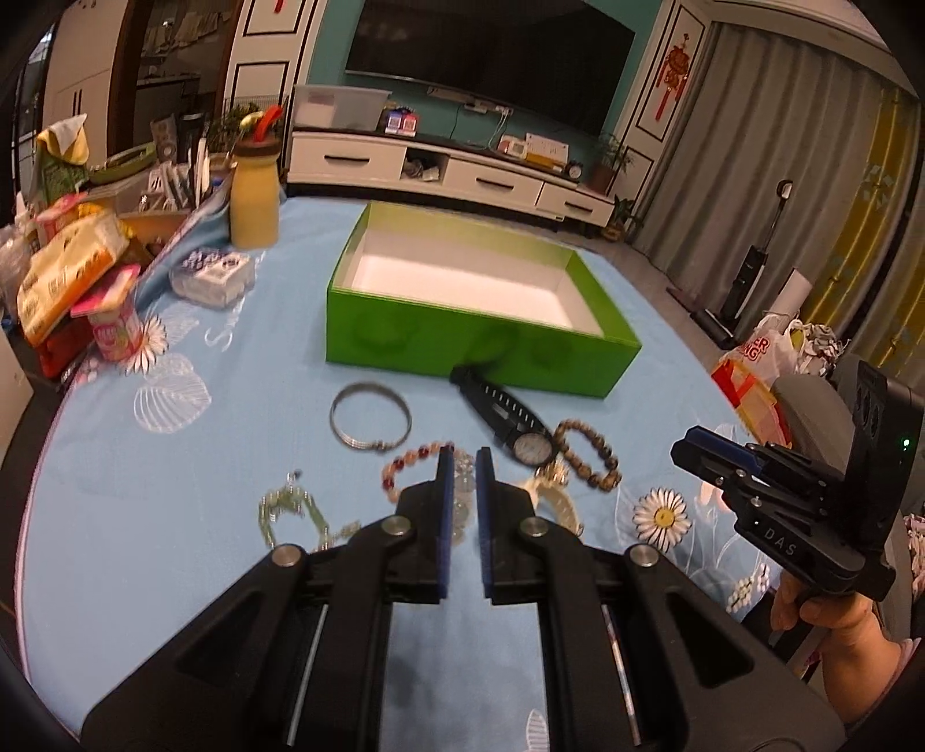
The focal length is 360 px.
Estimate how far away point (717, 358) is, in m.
1.601
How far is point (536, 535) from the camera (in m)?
0.072
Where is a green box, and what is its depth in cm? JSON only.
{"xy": [428, 291], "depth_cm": 40.2}
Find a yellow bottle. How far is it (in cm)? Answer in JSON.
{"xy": [255, 186], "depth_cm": 33.4}
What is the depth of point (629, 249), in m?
2.574
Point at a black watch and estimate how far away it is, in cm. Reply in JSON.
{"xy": [518, 429], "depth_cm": 25.6}
